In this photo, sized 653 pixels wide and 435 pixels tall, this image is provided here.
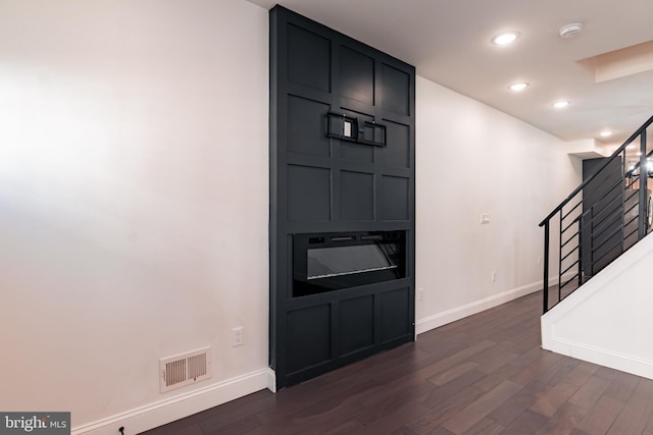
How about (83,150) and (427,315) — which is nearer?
(83,150)

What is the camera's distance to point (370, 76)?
9.87 ft

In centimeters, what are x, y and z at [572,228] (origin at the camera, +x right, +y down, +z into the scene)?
(504, 23, 684)

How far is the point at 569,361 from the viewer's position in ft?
9.60

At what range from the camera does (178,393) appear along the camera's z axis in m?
2.10

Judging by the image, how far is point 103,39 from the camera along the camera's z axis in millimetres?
1851

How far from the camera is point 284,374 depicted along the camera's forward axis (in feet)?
7.96

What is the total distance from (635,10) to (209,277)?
355cm

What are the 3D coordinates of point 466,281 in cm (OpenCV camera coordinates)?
(177, 81, 421)

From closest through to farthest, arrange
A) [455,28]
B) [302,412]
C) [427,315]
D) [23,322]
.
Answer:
[23,322], [302,412], [455,28], [427,315]

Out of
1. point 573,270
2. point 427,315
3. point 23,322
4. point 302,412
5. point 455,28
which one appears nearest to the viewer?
point 23,322

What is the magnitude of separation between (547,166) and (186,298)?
6.29 meters

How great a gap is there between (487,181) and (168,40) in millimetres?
4038

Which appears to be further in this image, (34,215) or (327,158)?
(327,158)

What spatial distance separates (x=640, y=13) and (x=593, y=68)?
128cm

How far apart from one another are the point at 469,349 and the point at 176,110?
319cm

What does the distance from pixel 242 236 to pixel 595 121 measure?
19.2 feet

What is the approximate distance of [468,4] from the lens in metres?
2.36

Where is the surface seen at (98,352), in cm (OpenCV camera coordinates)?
(-125, 74, 183)

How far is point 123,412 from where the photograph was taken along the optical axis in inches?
75.0

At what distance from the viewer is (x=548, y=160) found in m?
5.95

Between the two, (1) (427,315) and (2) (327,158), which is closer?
(2) (327,158)

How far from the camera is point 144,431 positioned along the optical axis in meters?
1.95
